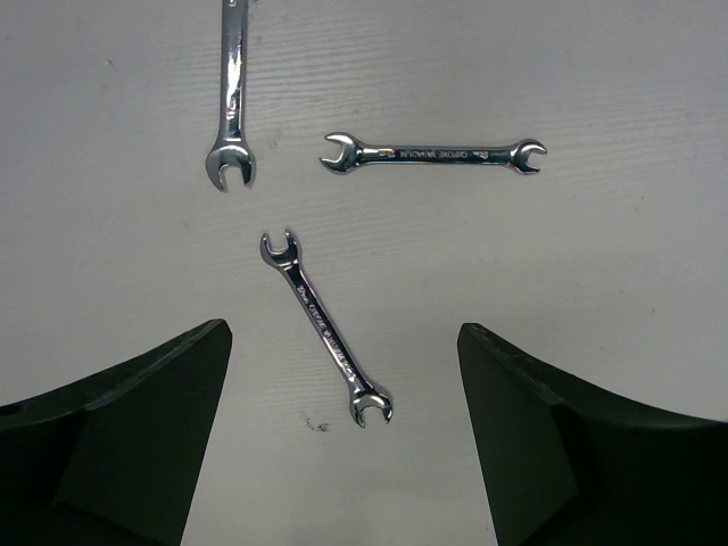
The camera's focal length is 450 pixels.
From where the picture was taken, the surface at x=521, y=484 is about 94 mm away.
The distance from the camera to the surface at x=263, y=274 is 287 mm.
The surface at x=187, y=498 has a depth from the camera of 116 mm.
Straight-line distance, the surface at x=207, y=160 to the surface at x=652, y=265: 287 mm.
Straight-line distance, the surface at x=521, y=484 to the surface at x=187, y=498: 84 mm.
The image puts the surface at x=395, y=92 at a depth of 262 mm.
